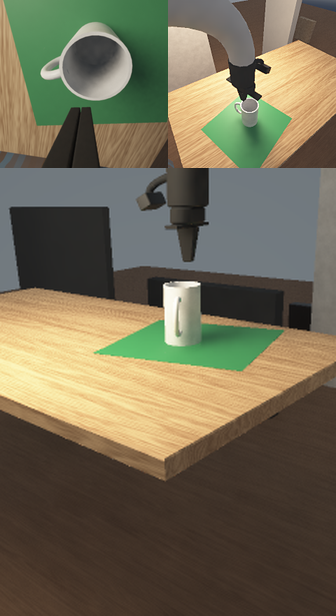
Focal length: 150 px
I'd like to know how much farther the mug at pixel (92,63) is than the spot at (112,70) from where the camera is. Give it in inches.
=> Seen from the camera, the mug at pixel (92,63) lies further off than the spot at (112,70) by about 2.0 inches.
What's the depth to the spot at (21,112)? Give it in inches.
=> The spot at (21,112) sits 12.3 inches from the camera.
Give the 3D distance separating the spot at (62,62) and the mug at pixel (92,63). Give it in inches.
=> The vector from the spot at (62,62) to the mug at pixel (92,63) has a length of 4.5 inches.
